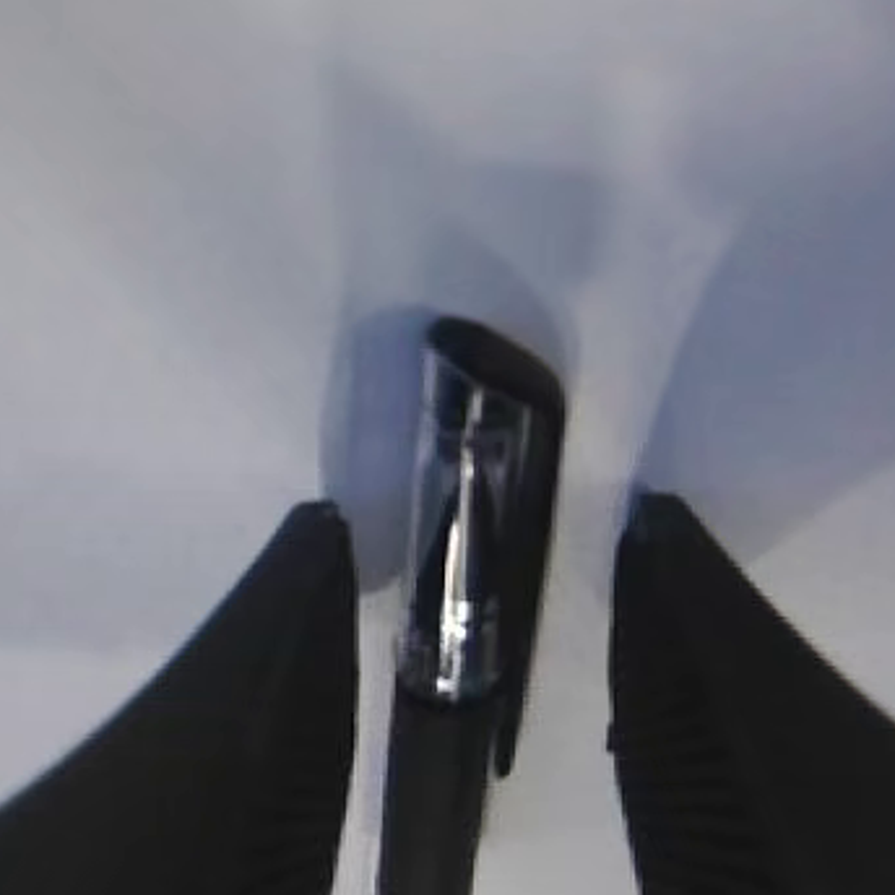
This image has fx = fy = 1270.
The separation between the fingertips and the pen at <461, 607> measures 0.7 centimeters.
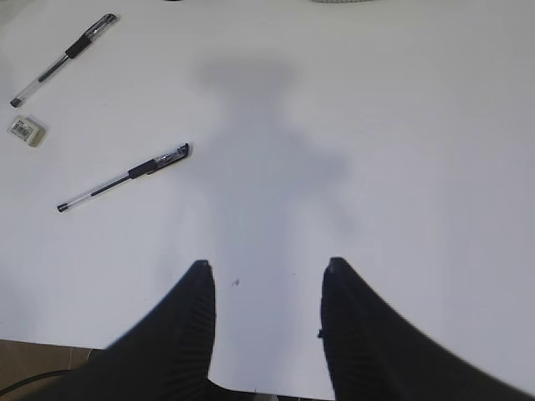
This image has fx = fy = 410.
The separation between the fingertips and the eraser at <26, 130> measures 42.4 centimeters.
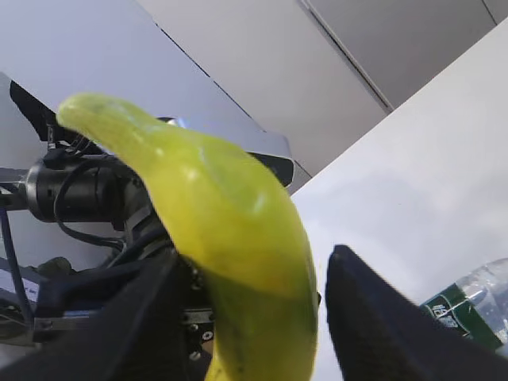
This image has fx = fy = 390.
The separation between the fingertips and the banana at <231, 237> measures 2.0 centimeters.
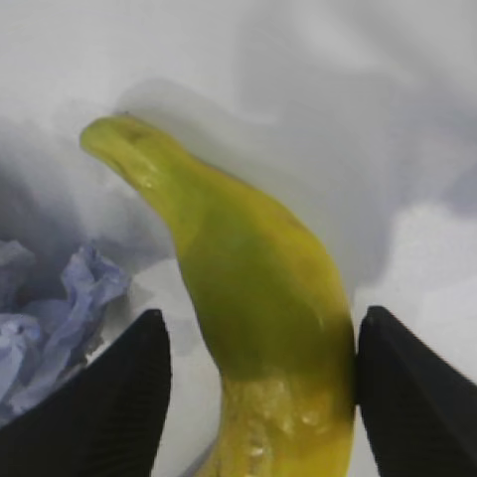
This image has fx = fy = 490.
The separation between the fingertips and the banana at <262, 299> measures 2.0 centimeters.
